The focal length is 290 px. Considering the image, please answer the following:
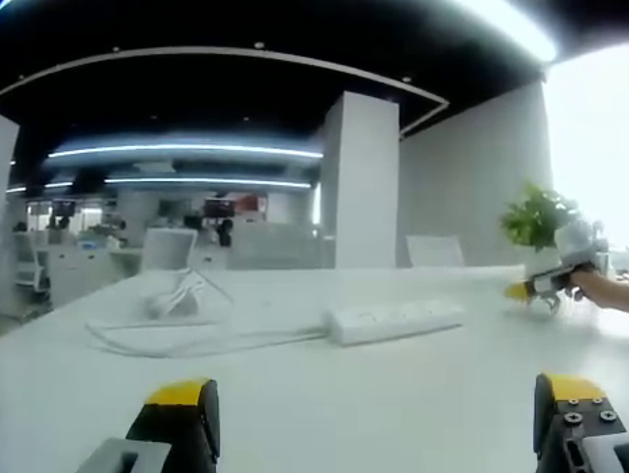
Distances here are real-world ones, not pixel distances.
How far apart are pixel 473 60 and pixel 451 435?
9.600 feet

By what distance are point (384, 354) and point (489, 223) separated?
2.66 meters

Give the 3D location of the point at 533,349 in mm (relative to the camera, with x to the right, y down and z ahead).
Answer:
(252, 134, 243)

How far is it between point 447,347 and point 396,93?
317.3 centimetres

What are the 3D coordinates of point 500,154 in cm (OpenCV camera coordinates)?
(172.7, -81.8, 223.0)

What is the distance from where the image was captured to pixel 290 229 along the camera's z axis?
4.377 feet

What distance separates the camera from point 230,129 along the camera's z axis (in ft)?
12.63

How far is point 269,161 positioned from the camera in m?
4.76

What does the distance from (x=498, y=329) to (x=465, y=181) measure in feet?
9.35

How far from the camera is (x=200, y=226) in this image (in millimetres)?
4523

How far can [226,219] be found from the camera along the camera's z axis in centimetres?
461.7

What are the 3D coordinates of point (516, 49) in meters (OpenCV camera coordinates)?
(1.663, -1.733, 1.654)

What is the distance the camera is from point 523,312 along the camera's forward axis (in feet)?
1.31

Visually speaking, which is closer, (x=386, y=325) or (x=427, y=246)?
(x=386, y=325)

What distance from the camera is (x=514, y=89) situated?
1.96m

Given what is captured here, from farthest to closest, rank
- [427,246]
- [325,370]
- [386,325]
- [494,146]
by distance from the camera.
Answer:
[494,146]
[427,246]
[386,325]
[325,370]

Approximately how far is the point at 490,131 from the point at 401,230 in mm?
1945

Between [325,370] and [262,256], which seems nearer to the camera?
[325,370]

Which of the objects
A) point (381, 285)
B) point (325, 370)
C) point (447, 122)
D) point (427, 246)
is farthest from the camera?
point (447, 122)

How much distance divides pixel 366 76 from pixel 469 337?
2.84 m

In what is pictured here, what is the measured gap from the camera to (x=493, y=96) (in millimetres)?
2226

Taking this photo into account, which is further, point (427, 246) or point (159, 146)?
point (159, 146)

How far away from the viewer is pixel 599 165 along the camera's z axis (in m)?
1.23
